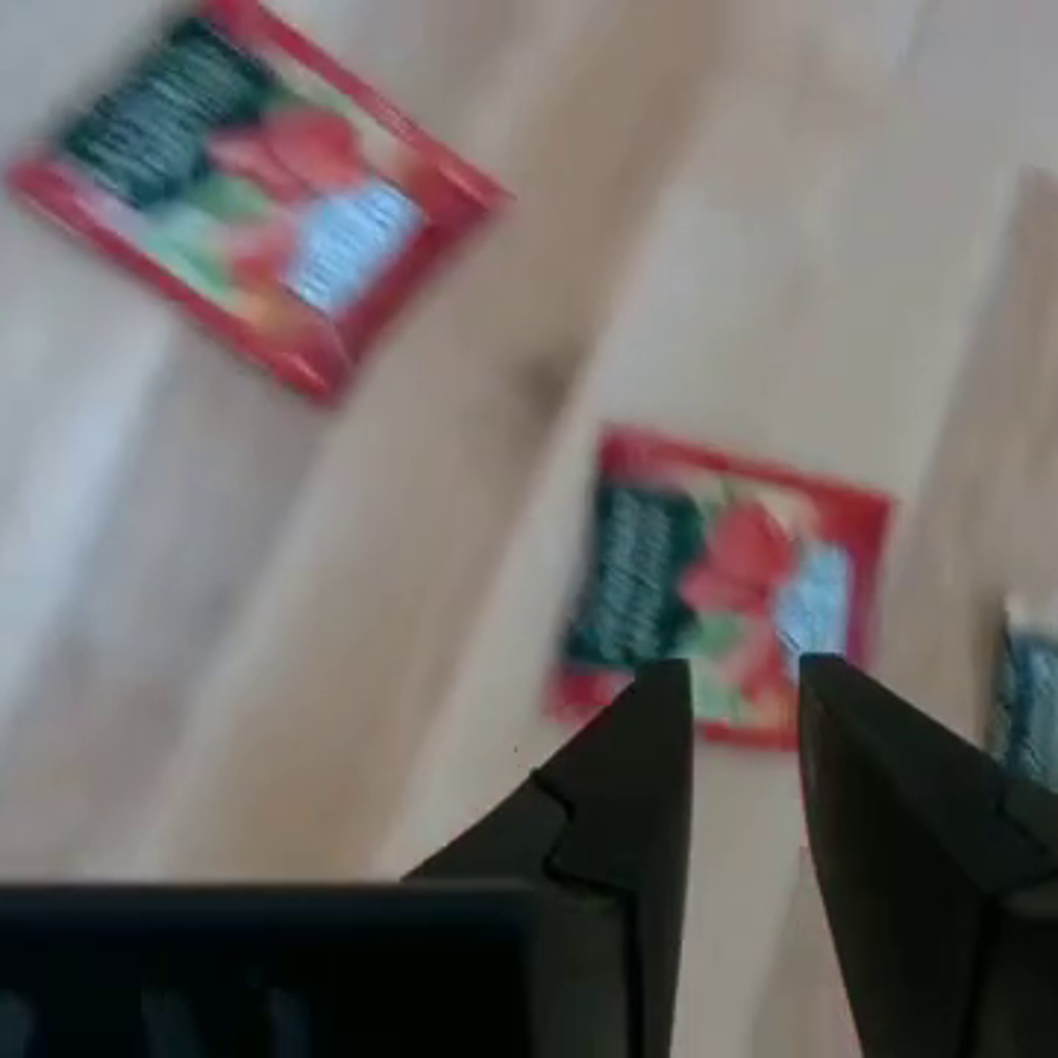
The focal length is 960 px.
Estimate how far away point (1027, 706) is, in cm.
23.6
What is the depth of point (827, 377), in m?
0.235
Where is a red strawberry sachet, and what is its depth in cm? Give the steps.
Location: (242, 174)
Endpoints: (120, 82), (404, 302)
Span in the image = sqrt((404 - 120)**2 + (302 - 82)**2) = 359 px
True span ~ 7.2 cm
Depth = focal length * true span / span in the image = 960 * 7.2 / 359 = 19.3 cm
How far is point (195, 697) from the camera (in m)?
0.186
